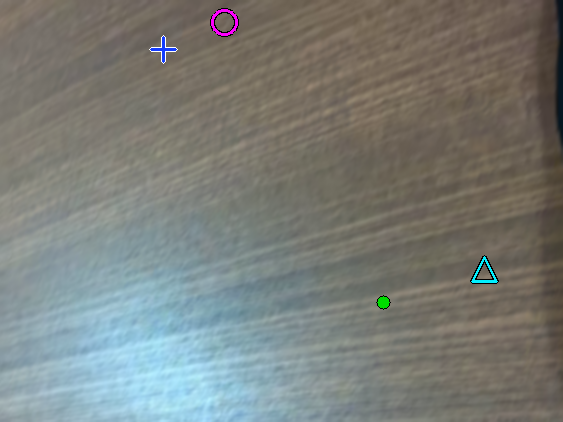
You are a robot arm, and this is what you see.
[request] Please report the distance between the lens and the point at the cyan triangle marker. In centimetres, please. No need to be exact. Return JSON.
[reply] {"result_cm": 18}
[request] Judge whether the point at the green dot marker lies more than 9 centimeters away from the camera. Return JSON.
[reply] {"result": true}
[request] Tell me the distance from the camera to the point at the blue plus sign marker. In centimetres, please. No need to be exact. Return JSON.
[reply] {"result_cm": 26}
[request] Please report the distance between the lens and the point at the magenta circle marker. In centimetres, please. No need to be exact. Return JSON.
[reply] {"result_cm": 24}
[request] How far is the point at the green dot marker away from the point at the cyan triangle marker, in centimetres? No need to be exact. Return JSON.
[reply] {"result_cm": 3}
